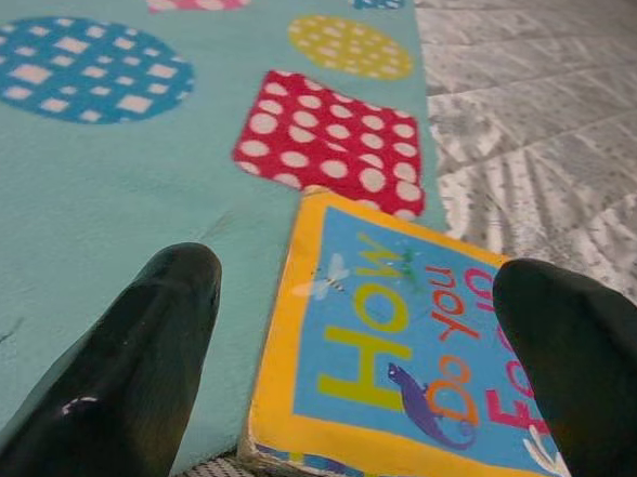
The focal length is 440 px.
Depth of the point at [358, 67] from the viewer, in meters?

0.427 meters.

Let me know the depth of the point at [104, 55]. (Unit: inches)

12.8 inches.

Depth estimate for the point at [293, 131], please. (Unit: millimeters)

324 millimeters.

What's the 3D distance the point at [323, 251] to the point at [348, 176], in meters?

0.080 meters.

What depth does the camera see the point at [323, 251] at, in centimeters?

24.9 centimeters.

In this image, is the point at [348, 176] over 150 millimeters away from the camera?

Yes.

